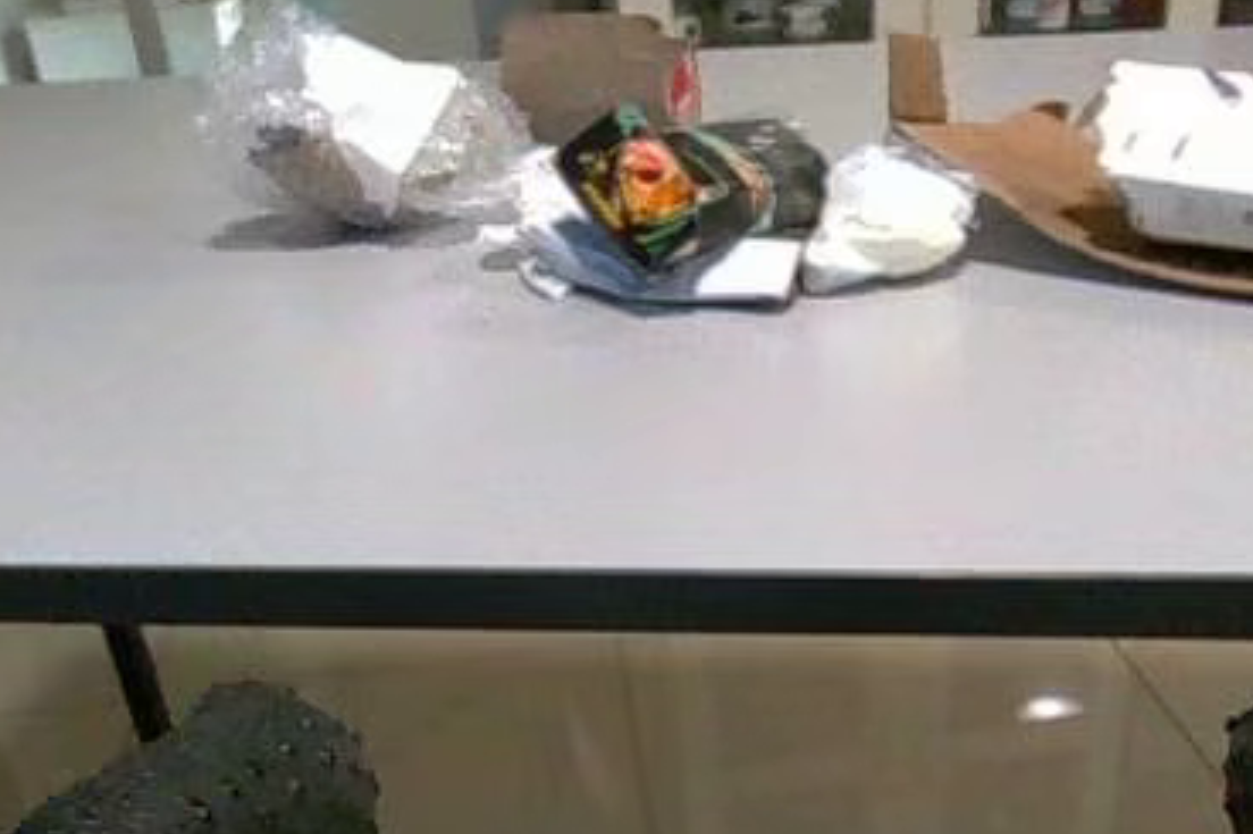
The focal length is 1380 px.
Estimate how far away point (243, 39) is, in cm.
49.8
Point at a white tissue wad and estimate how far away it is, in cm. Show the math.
Position in the image: (880, 216)
Edges: (821, 210), (957, 256)
Size in pixels = sqrt((957 - 821)^2 + (256 - 210)^2) = 144 px
Real size: about 4.5 cm
Distance = focal length * real size / size in pixels = 1380 * 4.5 / 144 = 43.1 cm
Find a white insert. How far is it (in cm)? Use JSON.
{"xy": [1247, 141], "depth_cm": 41.1}
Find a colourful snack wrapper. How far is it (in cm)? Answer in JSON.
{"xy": [675, 178], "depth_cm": 40.8}
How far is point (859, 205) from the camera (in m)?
0.433
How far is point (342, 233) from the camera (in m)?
0.527
